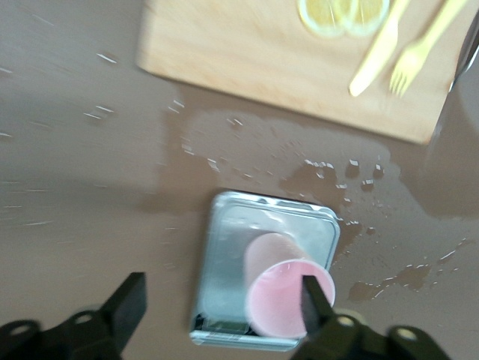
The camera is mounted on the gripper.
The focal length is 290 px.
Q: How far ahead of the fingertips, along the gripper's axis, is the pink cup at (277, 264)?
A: 6.8 centimeters.
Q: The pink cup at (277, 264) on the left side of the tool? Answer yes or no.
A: No.
